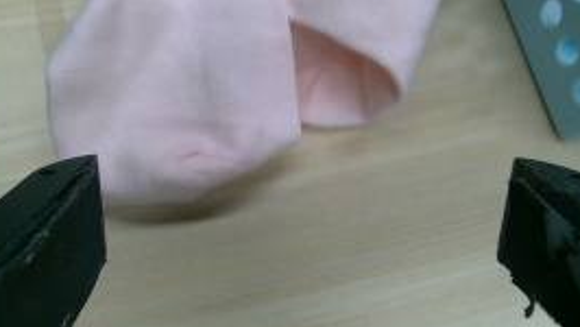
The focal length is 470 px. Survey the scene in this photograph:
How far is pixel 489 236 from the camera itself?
17.4cm

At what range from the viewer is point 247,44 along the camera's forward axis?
5.86 inches

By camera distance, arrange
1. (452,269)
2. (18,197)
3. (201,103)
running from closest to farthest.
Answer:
1. (18,197)
2. (201,103)
3. (452,269)

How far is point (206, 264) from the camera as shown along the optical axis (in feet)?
0.520

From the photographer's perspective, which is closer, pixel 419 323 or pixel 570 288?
pixel 570 288

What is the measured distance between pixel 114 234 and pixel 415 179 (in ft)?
0.353

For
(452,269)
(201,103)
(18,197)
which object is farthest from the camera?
(452,269)

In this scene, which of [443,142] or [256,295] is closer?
[256,295]

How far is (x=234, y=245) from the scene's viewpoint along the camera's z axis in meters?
0.161

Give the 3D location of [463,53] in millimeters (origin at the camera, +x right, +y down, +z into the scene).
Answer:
(67, -43, 189)

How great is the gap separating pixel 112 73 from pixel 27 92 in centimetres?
4.4

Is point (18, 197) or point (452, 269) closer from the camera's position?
point (18, 197)

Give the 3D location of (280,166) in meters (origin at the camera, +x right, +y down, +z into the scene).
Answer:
(-0.004, 0.001, 0.169)

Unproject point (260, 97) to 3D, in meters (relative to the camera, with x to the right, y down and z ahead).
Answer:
(-0.009, -0.021, 0.149)

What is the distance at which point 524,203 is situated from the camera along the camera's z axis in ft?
0.296

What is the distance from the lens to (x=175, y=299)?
0.155 m

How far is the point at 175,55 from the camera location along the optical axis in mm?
145

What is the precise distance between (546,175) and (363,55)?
0.073 m

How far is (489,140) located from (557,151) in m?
0.027

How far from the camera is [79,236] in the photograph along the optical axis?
0.272ft

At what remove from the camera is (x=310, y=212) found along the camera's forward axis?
16.7 cm

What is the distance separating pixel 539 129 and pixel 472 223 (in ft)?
0.154

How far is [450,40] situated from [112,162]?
135 millimetres
